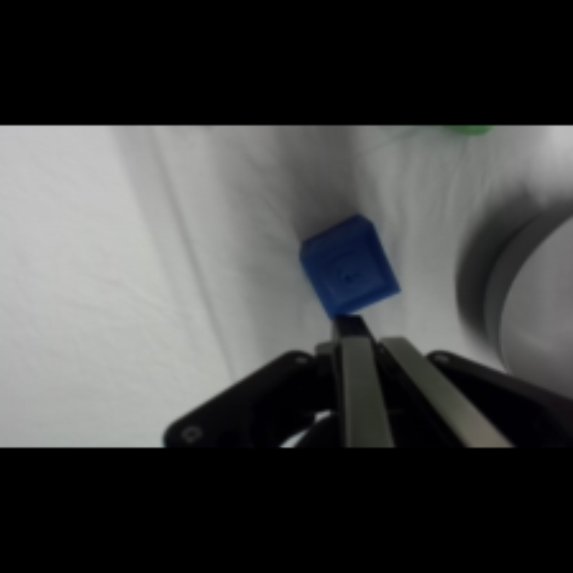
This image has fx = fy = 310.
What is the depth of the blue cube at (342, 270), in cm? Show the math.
True span ~ 5.4 cm
Opposite edges: (313, 286), (382, 251)
Span in the image = sqrt((382 - 313)**2 + (286 - 251)**2) = 77 px
Depth = focal length * true span / span in the image = 310 * 5.4 / 77 = 21.7 cm
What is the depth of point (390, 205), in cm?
25.3
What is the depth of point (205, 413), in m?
0.087
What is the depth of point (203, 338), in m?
0.297
